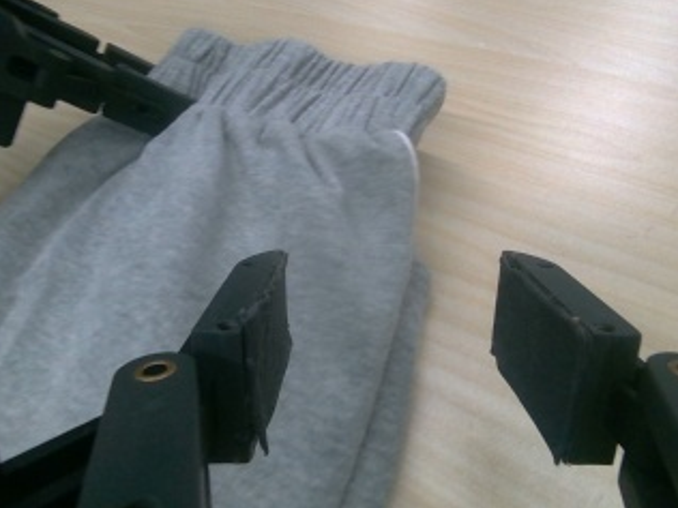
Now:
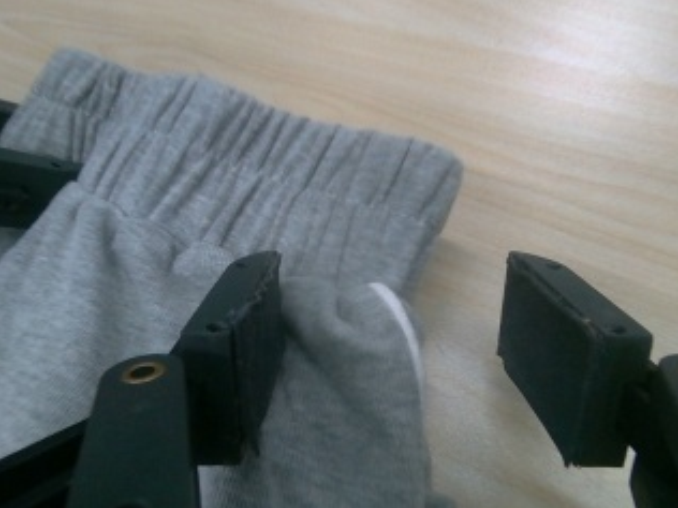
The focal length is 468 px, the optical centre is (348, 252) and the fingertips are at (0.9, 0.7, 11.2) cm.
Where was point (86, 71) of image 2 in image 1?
[207, 41]
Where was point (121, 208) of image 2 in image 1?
[232, 110]
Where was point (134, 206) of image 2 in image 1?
[241, 108]
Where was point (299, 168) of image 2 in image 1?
[344, 86]
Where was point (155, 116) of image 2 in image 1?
[258, 60]
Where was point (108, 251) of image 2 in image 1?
[223, 131]
